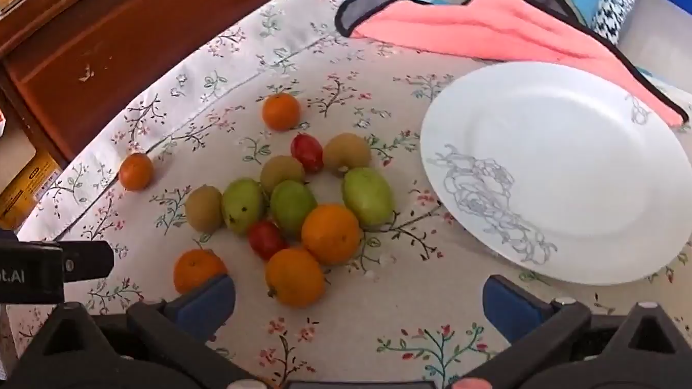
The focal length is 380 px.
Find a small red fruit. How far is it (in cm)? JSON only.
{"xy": [305, 147], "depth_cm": 25.1}
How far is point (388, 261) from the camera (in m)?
0.207
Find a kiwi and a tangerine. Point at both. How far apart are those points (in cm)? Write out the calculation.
Kiwi: pixel (282, 168), depth: about 23.4 cm
Tangerine: pixel (331, 232), depth: about 19.5 cm
Difference in the image plane: about 4.8 cm
Depth difference = 23.4 - 19.5 = 3.9 cm
Total distance = sqrt(difference in the image plane^2 + depth difference^2) = sqrt(4.8^2 + 3.9^2) = 6.2 cm
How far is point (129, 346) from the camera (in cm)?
7.3
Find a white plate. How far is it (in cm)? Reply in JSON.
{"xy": [553, 165], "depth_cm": 23.0}
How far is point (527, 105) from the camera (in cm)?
26.9
